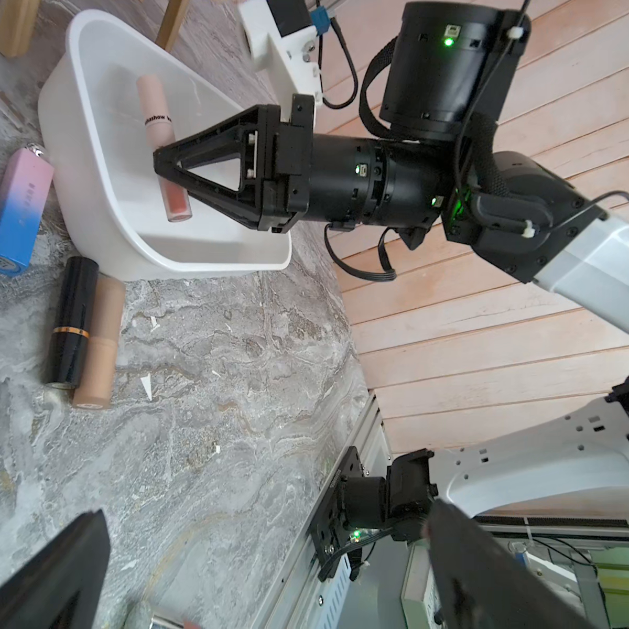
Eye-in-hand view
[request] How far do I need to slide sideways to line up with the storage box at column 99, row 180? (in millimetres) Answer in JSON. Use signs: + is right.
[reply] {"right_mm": -92}
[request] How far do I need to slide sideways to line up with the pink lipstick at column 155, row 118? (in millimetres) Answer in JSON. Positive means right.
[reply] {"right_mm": -74}
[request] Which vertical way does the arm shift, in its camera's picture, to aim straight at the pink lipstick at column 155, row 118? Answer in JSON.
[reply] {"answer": "up"}
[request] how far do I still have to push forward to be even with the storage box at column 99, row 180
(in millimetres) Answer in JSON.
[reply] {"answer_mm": 143}
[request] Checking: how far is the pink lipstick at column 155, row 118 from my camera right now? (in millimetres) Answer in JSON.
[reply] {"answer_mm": 235}
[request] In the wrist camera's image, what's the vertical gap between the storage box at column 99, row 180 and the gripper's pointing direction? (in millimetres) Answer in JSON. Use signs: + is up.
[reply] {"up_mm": 66}
